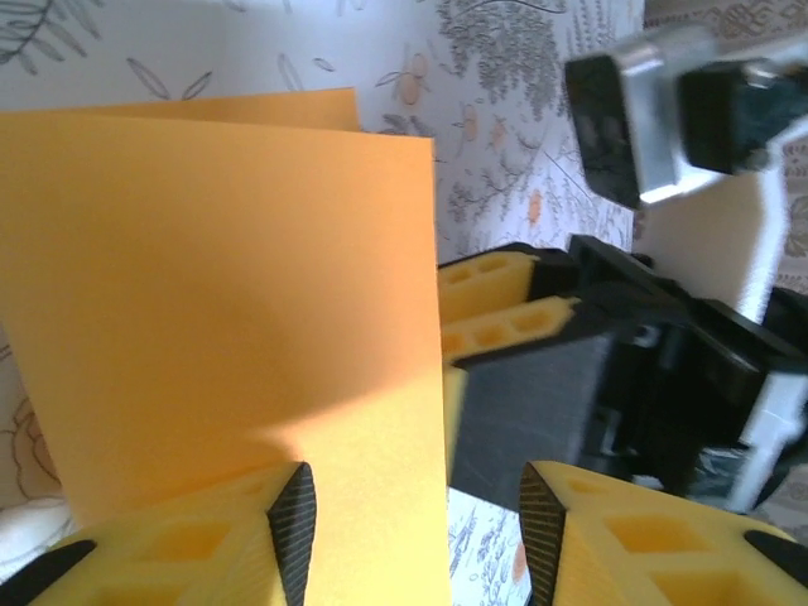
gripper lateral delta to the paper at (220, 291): 3.4 cm to the left.
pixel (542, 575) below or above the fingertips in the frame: Below.
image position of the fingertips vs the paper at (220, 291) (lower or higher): Lower.
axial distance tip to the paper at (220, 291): 0.8 cm.
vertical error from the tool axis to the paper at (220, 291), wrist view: 3.7 cm up.
